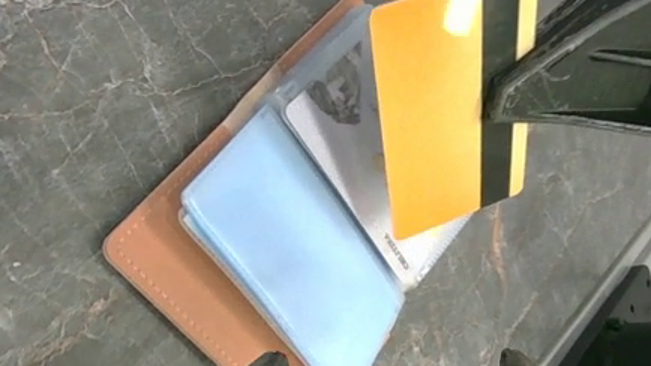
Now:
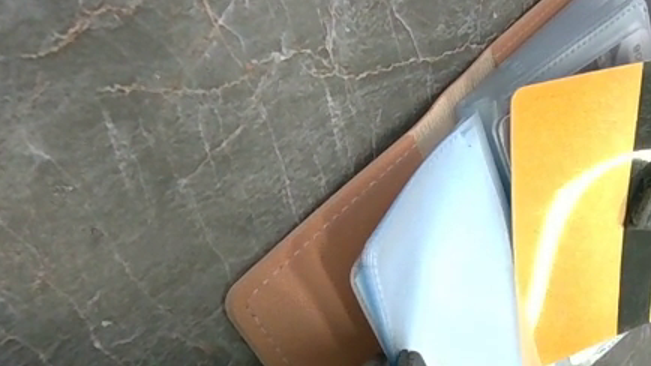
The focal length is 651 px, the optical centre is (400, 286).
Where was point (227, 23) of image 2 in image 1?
[68, 68]
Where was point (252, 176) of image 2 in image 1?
[105, 164]
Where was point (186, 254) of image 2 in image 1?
[65, 218]
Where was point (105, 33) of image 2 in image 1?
out of view
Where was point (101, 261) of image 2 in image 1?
[6, 225]
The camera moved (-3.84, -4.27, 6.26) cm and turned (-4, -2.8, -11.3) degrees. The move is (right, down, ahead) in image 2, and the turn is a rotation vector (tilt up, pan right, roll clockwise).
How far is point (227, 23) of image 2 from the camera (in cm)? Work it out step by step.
Same point in image 1: (68, 68)
Lens distortion: small
Corrected for the turn = (68, 68) rotated by (4, 2.8, 11.3) degrees = (151, -37)
Parallax in x = 151 - 227 = -76 px
Pixels from centre = 151 - 400 = -249 px
Depth = (focal length · move right - pixels from centre · move ahead) / parallax = (651 · (-3.84) - (-249) · 6.26) / (-76) = (-2499.84 - (-1558.74)) / (-76) = -941.1 / (-76) = 12.4 cm
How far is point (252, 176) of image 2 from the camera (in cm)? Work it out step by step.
Same point in image 1: (105, 164)
Lens distortion: small
Corrected for the turn = (105, 164) rotated by (4, 2.8, 11.3) degrees = (171, 67)
Parallax in y = 67 - 176 = -109 px
Pixels from centre = 67 - 286 = -219 px
Depth = (focal length · move down - pixels from centre · move ahead) / parallax = (651 · (-4.27) - (-219) · 6.26) / (-109) = (-2779.77 - (-1370.94)) / (-109) = -1408.83 / (-109) = 12.9 cm
